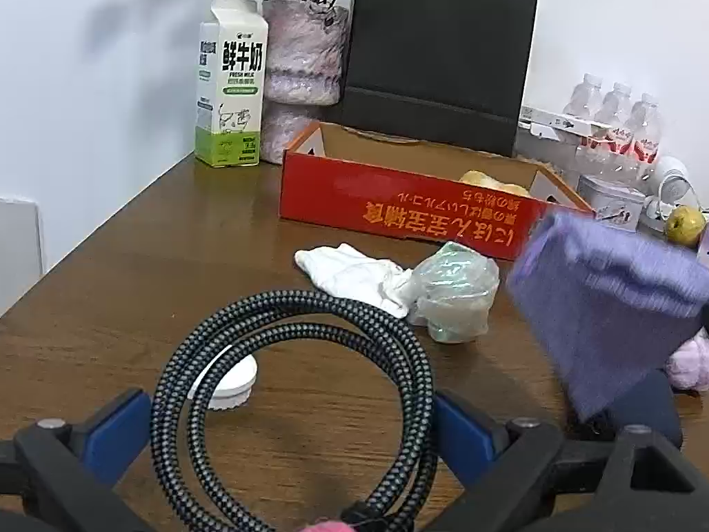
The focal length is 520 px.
Question: The black paper bag at (440, 42) and the red cardboard box: which one is nearer to the camera? Answer in JSON.
Answer: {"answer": "red cardboard box"}

Question: For a two-finger grasp, how wide is the plastic bag at (452, 288) in inches? Answer in JSON.
Answer: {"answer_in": 2.4}

Question: Estimate the distance between the camera and the milk carton. [inches] Answer in JSON.
Answer: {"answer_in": 24.5}

